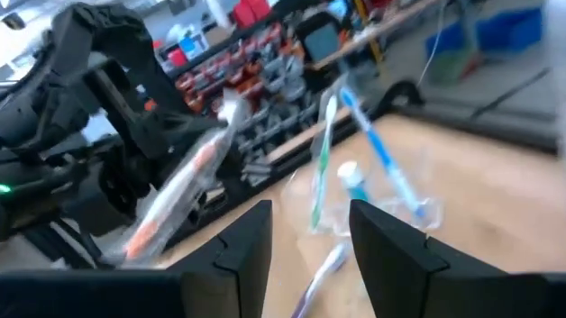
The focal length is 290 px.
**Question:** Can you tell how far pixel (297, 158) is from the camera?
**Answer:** 633 mm.

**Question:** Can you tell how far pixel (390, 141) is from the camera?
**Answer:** 533 mm.

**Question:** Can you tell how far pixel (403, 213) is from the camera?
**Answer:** 367 mm.

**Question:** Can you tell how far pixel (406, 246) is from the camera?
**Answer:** 68 mm.

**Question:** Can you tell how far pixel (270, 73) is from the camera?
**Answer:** 2150 mm.

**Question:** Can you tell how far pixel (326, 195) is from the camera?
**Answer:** 493 mm.

